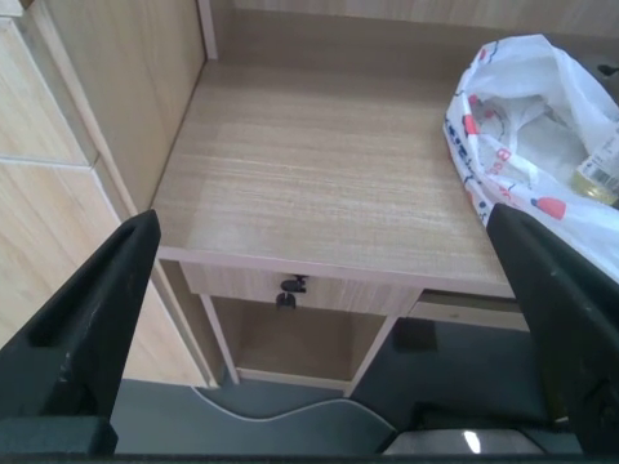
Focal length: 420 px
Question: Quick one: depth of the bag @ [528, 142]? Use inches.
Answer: 21.6 inches

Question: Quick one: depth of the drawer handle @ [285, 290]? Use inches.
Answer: 18.9 inches

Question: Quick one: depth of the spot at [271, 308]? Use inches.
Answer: 40.1 inches

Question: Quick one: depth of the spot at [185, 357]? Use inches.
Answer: 31.1 inches

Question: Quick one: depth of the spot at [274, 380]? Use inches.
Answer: 39.8 inches

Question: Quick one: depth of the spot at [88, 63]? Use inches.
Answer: 11.8 inches

